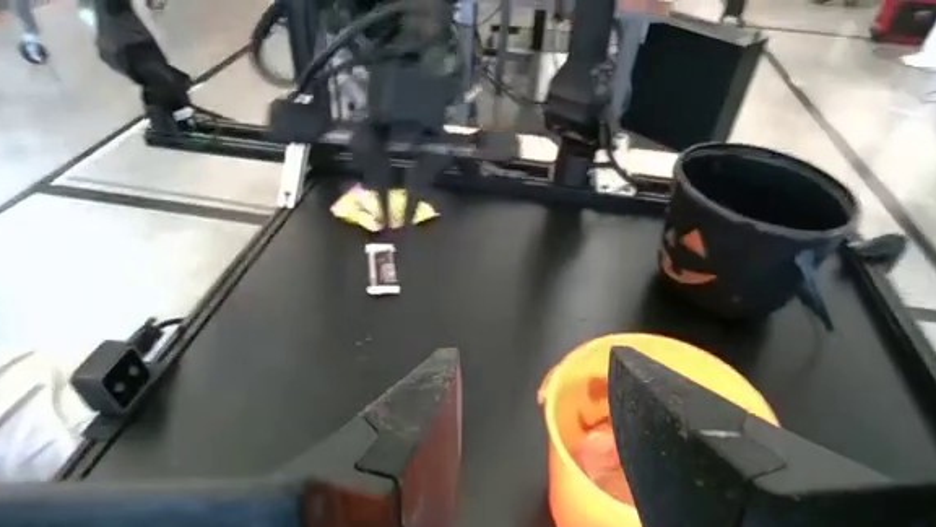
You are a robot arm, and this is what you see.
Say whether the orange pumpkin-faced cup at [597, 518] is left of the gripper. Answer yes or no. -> no
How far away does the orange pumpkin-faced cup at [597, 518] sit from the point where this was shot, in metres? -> The orange pumpkin-faced cup at [597, 518] is at a depth of 0.320 m.
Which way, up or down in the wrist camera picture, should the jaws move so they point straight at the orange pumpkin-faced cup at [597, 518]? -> For the jaws to point directly at the orange pumpkin-faced cup at [597, 518], the camera frame direction is down.
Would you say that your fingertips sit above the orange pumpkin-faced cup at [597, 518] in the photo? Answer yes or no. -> Yes.
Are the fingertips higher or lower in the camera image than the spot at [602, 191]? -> The fingertips are lower in the camera image.
